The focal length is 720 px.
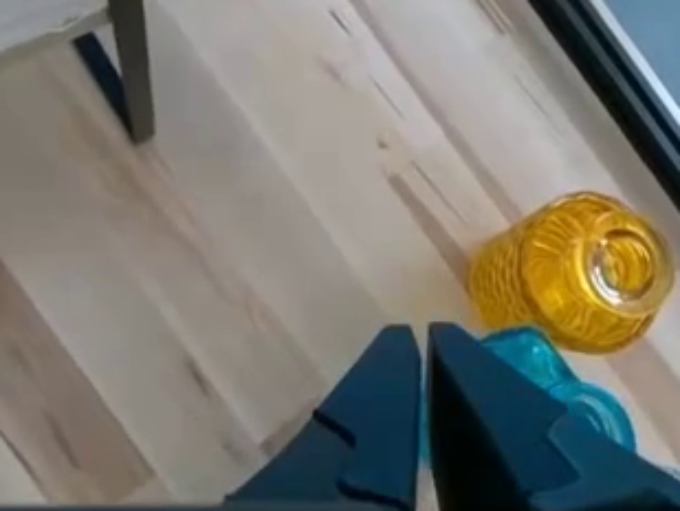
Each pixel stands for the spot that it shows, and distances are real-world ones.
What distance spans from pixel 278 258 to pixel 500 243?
0.111 m

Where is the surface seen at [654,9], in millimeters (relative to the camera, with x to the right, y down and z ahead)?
(675, -527, 1492)

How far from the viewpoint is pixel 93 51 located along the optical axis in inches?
13.91

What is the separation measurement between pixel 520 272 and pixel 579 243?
0.030 m

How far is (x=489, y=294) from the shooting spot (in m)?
0.354

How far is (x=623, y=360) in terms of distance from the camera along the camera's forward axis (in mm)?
398

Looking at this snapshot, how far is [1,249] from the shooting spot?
1.094 ft

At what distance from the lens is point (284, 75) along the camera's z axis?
376 mm

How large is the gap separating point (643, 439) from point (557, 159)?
0.163 meters

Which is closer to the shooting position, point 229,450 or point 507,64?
point 229,450

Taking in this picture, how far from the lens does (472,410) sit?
77 mm

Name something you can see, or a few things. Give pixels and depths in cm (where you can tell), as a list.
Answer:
- amber vase [571,276]: 29.9 cm
- dark leg [130,38]: 23.6 cm
- teal vase [571,401]

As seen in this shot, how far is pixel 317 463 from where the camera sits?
6.5 cm

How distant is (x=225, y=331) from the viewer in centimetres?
35.2

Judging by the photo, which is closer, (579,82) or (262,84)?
(262,84)

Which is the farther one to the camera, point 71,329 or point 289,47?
point 289,47

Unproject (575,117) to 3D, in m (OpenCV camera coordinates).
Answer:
(0.138, -0.081, 0.412)

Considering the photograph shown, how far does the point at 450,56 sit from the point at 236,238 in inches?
6.28
